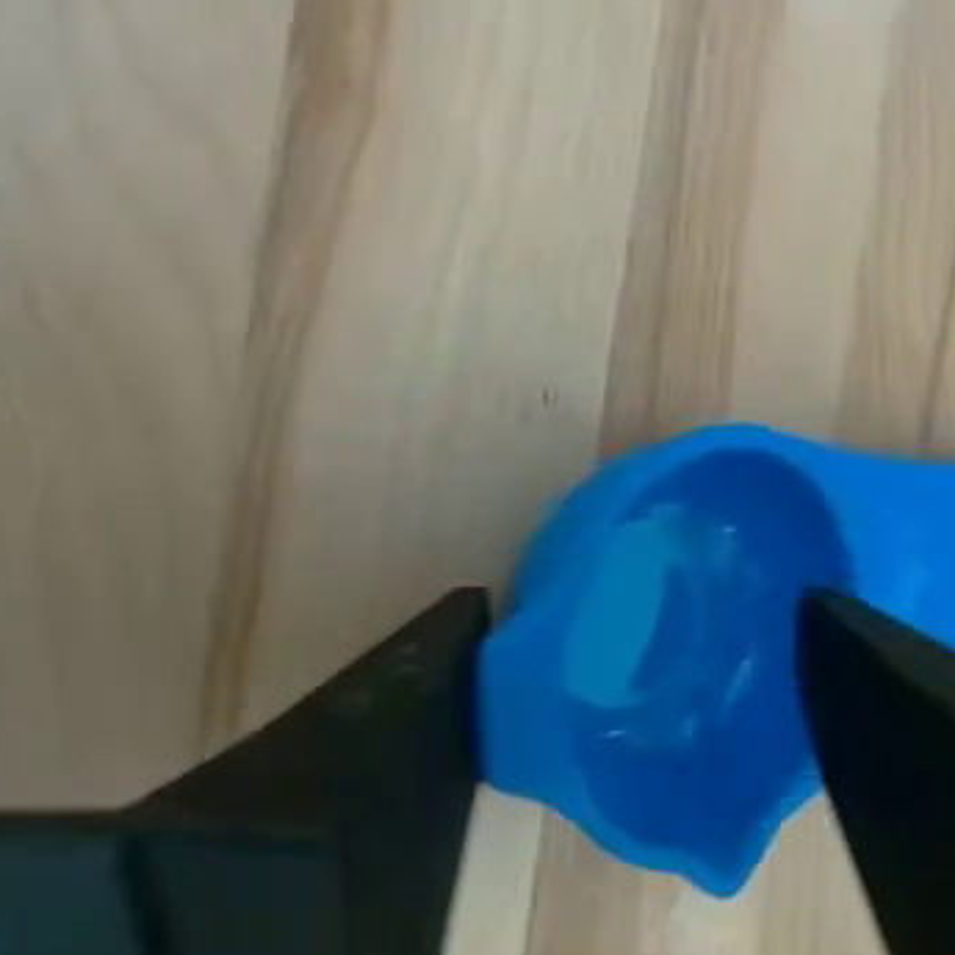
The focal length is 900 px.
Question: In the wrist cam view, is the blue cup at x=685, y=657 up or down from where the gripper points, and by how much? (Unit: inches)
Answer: down: 0.2in

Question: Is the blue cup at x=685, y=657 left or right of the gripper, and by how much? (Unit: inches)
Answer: right: 0.2in

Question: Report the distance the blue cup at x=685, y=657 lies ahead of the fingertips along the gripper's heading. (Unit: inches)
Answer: about 0.2in

